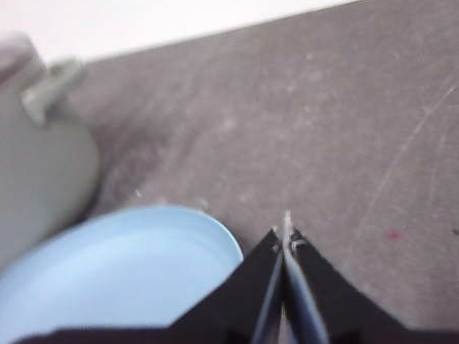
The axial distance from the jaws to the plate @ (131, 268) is 6.2in.
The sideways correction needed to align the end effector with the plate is 4.2in to the left.
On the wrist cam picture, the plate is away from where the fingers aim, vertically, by 4.8in down.
